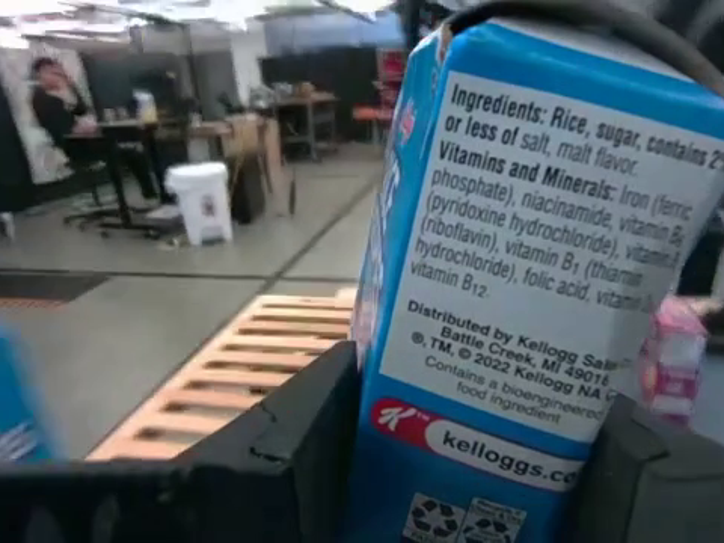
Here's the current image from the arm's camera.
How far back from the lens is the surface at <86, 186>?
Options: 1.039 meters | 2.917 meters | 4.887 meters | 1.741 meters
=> 4.887 meters
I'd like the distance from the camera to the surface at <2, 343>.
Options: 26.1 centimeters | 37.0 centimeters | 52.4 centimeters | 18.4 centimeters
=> 18.4 centimeters
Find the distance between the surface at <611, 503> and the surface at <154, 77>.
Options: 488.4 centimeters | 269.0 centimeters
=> 488.4 centimeters
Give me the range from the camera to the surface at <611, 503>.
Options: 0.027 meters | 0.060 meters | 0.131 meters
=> 0.060 meters
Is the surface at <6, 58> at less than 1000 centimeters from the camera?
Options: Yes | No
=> Yes
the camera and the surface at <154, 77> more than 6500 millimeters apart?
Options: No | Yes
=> No
